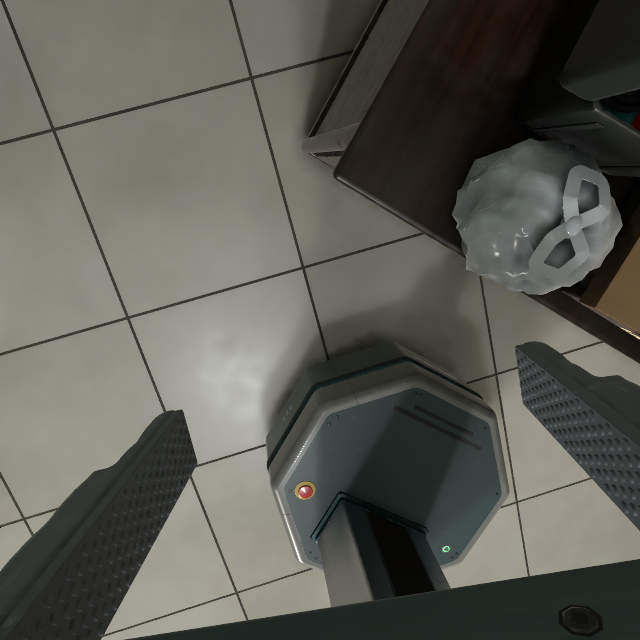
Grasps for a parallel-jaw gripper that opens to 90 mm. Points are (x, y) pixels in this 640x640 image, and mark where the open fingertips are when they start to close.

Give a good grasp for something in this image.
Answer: [[292, 491], [318, 489]]

